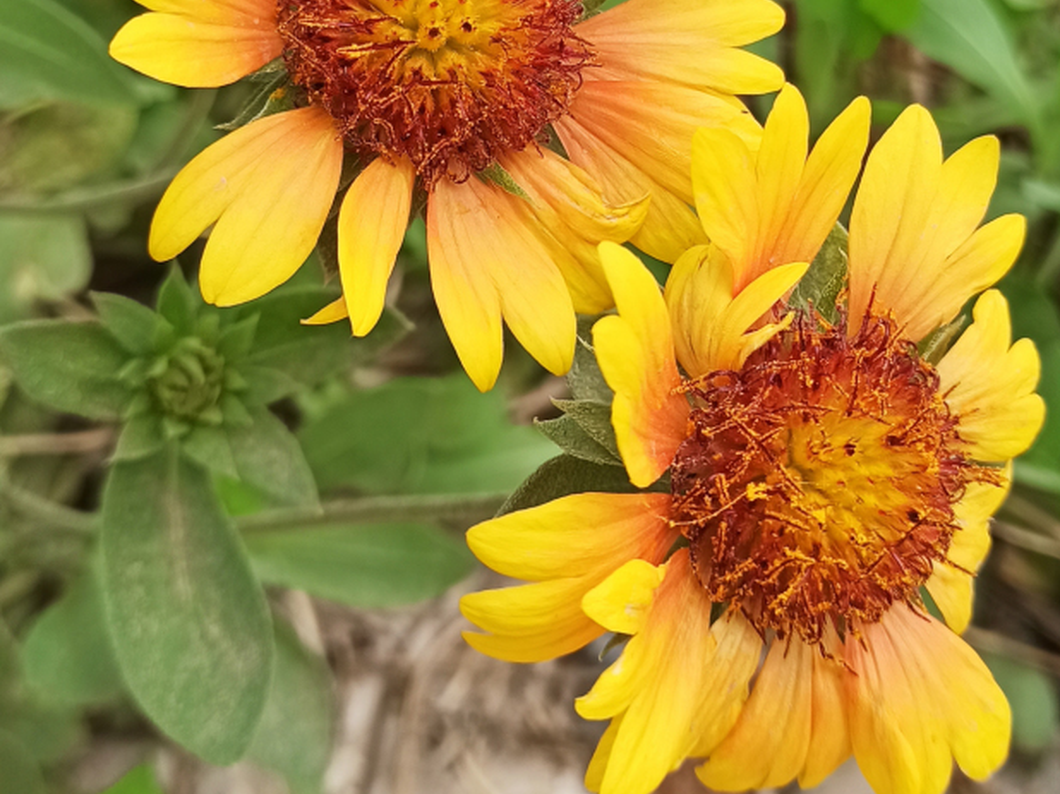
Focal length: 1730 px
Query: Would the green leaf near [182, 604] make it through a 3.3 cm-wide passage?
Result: Yes
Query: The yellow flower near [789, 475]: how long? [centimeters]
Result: 6.5 cm
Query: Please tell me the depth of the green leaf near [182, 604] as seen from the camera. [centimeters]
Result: 17.4 cm
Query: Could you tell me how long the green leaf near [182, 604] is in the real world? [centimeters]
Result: 3.2 cm
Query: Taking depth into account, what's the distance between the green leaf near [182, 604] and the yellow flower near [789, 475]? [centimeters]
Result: 6.3 cm
